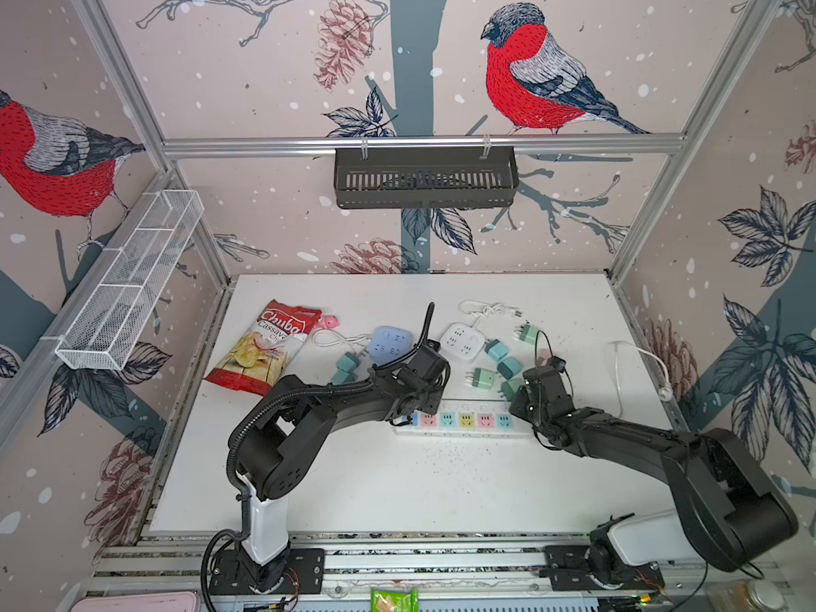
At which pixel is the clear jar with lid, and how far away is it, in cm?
(737, 599), 65.4 cm
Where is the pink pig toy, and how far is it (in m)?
(328, 322), 1.102 m
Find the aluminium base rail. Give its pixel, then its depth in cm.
(506, 581), 74.1 cm
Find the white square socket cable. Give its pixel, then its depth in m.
(481, 309), 1.129 m
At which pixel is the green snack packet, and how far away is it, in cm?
(386, 607), 70.2 cm
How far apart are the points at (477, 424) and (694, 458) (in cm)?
47.6
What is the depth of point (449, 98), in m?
0.898
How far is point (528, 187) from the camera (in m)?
1.058
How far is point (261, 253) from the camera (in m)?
1.224
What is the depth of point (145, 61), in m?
0.817
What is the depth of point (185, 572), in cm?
76.4
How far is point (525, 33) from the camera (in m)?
0.810
